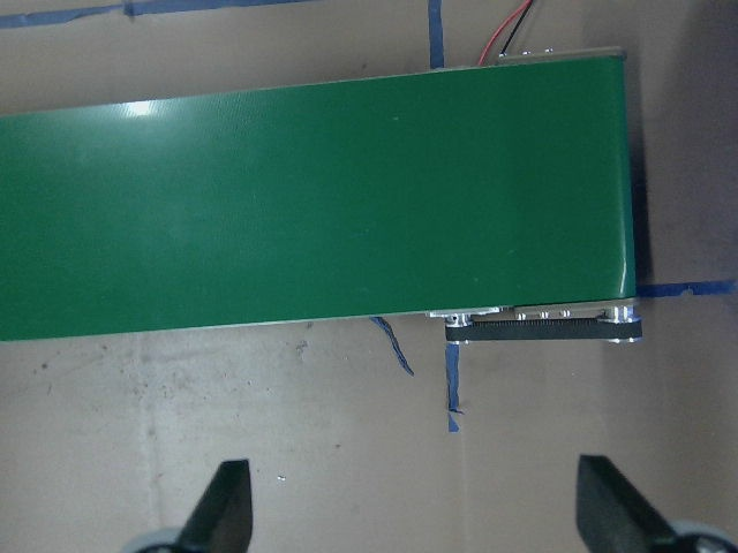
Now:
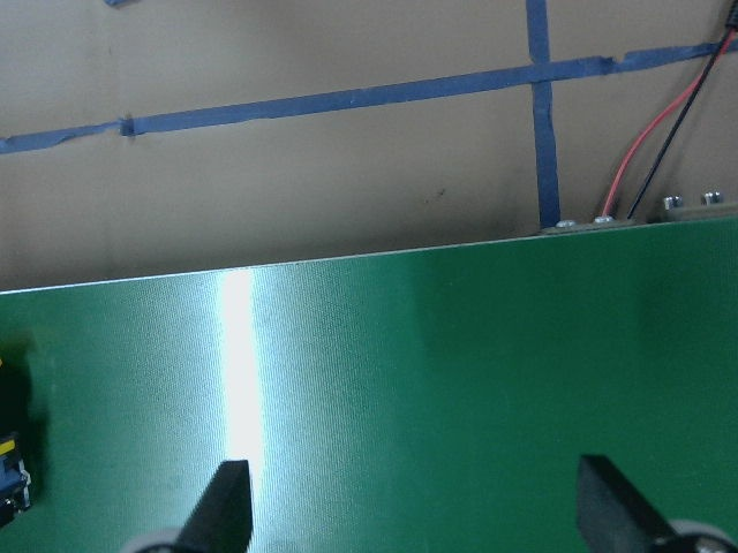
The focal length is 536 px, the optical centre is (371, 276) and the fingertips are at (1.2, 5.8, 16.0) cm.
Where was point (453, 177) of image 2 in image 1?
[372, 56]
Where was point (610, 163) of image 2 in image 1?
[478, 46]
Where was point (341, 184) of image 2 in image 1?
[294, 57]
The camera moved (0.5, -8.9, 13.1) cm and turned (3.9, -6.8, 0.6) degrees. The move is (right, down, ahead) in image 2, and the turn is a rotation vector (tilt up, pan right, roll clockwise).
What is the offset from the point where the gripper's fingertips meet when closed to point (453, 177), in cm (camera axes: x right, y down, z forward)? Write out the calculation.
Match in image 1: (372, 56)
Lens distortion: small
Without the rotation = (372, 56) rotated by (-3.9, 6.8, -0.6) degrees = (433, 96)
Disparity in y = 96 - 177 = -81 px
Pixels from centre = 96 - 276 = -180 px
Depth = (focal length * move down - pixels from centre * move ahead) / disparity = (536 * (-8.9) - (-180) * 13.1) / (-81) = (-4770.4 - (-2358)) / (-81) = -2412.4 / (-81) = 29.8 cm
Right of the camera = (x - centre x) * depth / focal length = (453 - 371) * 29.8 / 536 = 4.6 cm
Down from the camera = (y - centre y) * depth / focal length = (177 - 276) * 29.8 / 536 = -5.5 cm
From the fingertips = (right, down, depth) - fingertips = (4.6, -5.5, 29.8) - (1.2, 5.8, 16.0) = (3.4, -11.3, 13.8) cm
Would the fingertips close on that exact spot? no
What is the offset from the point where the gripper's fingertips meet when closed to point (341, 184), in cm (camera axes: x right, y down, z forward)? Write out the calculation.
Match in image 1: (294, 57)
Lens distortion: small
Without the rotation = (294, 57) rotated by (-3.9, 6.8, -0.6) degrees = (357, 101)
Disparity in y = 101 - 184 = -83 px
Pixels from centre = 101 - 276 = -175 px
Depth = (focal length * move down - pixels from centre * move ahead) / disparity = (536 * (-8.9) - (-175) * 13.1) / (-83) = (-4770.4 - (-2292.5)) / (-83) = -2477.9 / (-83) = 29.9 cm
Right of the camera = (x - centre x) * depth / focal length = (341 - 371) * 29.9 / 536 = -1.7 cm
Down from the camera = (y - centre y) * depth / focal length = (184 - 276) * 29.9 / 536 = -5.1 cm
From the fingertips = (right, down, depth) - fingertips = (-1.7, -5.1, 29.9) - (1.2, 5.8, 16.0) = (-2.9, -10.9, 13.9) cm
Would the fingertips close on that exact spot? no
